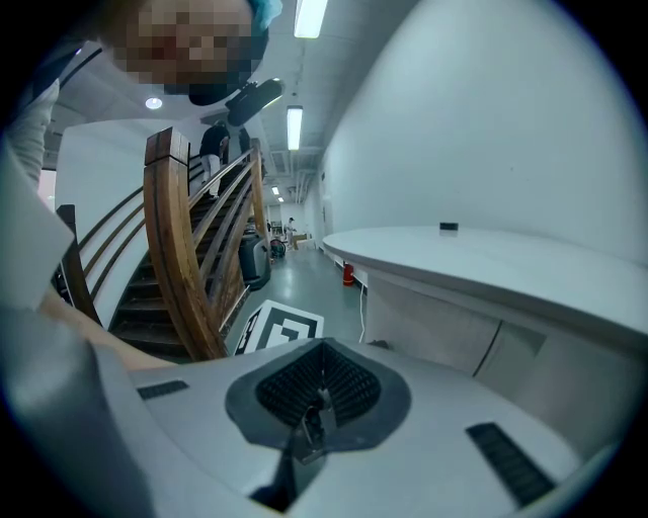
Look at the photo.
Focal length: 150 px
Of pixel (298, 153) and pixel (287, 322), the one sitting further away is pixel (298, 153).
Of the two, pixel (329, 288) and pixel (327, 180), the farther is pixel (327, 180).
Of pixel (293, 126) and pixel (215, 213), the one in front from the camera's view is pixel (215, 213).
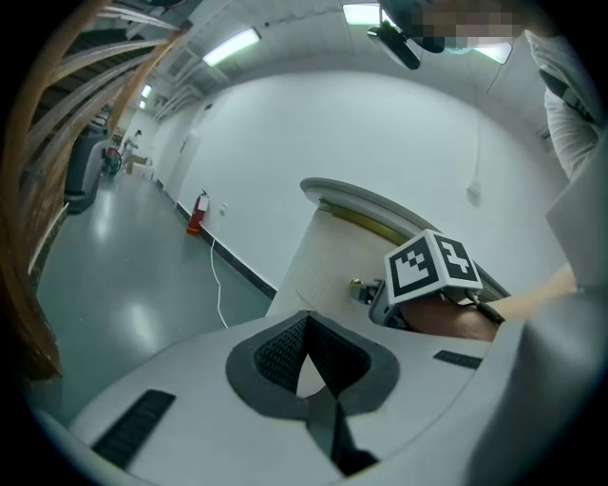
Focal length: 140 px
Of the two, pixel (211, 191) and pixel (353, 313), the farther is pixel (211, 191).
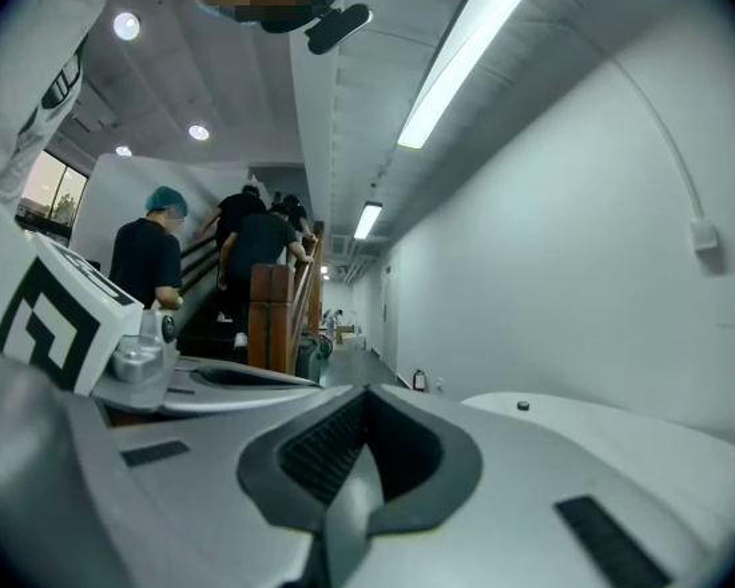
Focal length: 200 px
Of the two, pixel (508, 374) and pixel (397, 320), the farther is pixel (397, 320).
